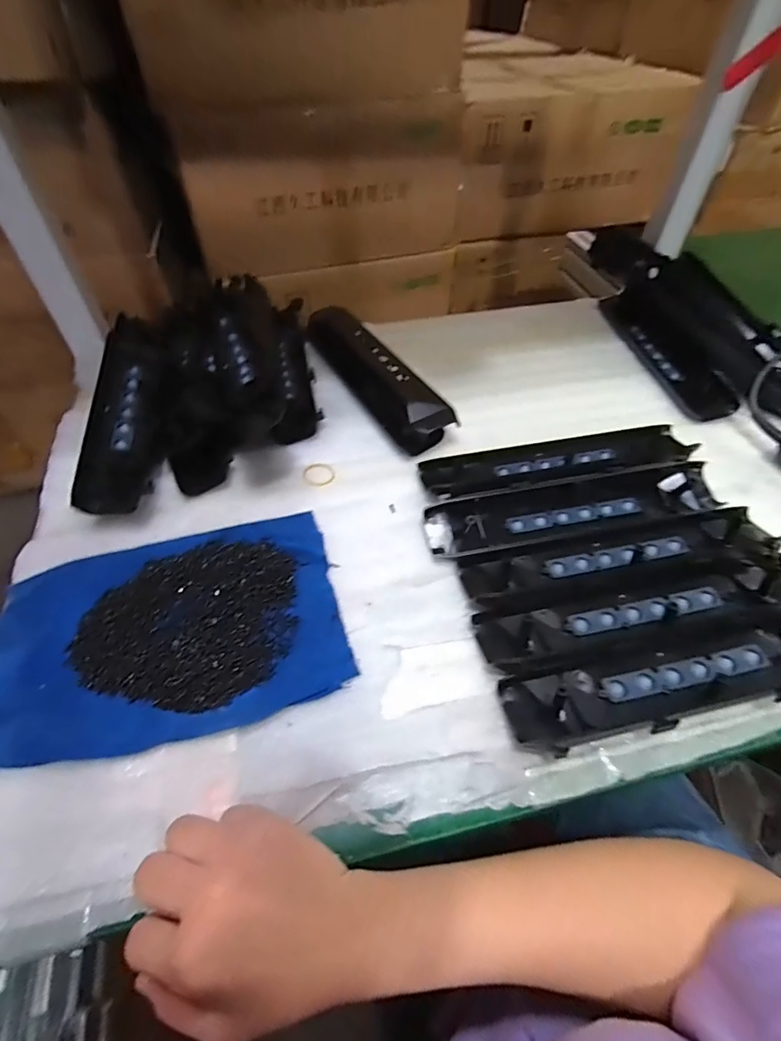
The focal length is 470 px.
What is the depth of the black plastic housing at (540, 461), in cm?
45.7
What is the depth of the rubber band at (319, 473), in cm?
45.9
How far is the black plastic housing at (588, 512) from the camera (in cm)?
42.2
